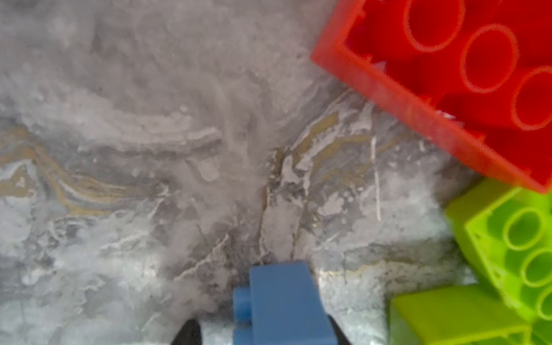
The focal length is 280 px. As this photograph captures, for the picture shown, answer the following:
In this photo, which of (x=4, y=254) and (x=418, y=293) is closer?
(x=4, y=254)

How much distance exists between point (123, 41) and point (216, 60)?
0.079 feet

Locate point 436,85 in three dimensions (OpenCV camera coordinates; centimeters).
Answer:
(3.7, -1.9, 6.8)

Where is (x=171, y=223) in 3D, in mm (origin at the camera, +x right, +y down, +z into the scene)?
(-33, 15, 84)

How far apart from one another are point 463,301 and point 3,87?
147 mm

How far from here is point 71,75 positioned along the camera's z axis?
0.070m

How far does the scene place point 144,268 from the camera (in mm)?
86

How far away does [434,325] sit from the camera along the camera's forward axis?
8.6cm

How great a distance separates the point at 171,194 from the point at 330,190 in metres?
0.049

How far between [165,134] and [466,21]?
0.264 ft

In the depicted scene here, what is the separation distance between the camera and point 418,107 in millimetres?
64

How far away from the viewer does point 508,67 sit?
0.214ft

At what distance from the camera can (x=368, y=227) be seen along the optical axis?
94 mm

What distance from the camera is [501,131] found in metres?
0.077

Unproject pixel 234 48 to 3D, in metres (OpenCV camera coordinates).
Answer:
(-0.011, -0.031, 0.074)

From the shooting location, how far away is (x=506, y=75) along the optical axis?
2.57 inches

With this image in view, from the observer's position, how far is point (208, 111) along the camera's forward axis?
0.077m

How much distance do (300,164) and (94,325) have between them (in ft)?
0.278

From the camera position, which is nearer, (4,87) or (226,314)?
(4,87)

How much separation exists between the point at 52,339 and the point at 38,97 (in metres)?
0.074
